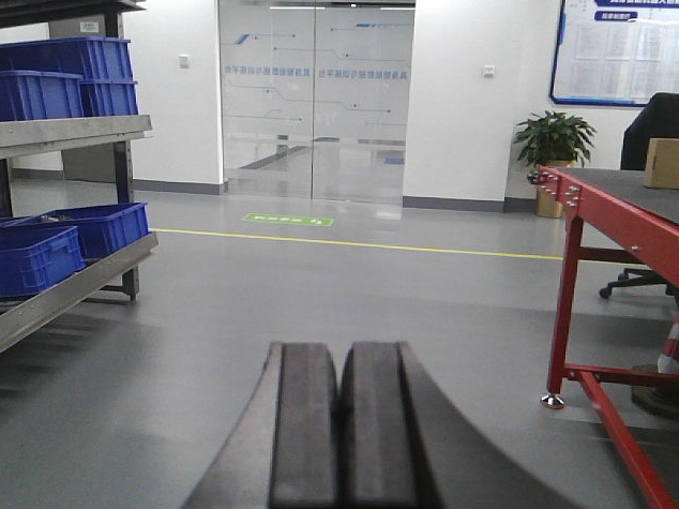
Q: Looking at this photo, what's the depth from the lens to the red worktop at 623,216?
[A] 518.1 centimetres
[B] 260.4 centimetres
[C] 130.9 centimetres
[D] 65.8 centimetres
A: [C] 130.9 centimetres
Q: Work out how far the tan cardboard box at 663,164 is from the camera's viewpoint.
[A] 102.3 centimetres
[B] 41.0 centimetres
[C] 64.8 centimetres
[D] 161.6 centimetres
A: [D] 161.6 centimetres
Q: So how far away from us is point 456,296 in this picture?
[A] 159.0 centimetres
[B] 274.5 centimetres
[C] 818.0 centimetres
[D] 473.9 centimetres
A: [B] 274.5 centimetres
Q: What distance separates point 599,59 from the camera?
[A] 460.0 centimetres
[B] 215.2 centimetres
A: [A] 460.0 centimetres
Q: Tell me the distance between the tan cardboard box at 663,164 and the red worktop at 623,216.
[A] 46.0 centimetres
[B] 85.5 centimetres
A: [A] 46.0 centimetres
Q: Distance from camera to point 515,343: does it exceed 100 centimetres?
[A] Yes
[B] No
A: [A] Yes
